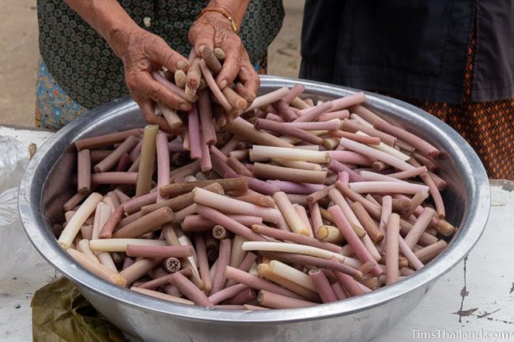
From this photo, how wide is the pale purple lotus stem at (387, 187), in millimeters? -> 13 mm
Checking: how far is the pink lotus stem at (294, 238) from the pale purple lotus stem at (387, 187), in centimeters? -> 18.1 cm
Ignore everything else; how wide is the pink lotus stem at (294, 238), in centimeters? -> 1.0 cm
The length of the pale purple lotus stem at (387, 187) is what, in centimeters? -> 10.1 cm
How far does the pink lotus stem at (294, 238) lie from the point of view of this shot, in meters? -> 1.223 m
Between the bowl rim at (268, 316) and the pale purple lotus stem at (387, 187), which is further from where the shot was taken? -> The pale purple lotus stem
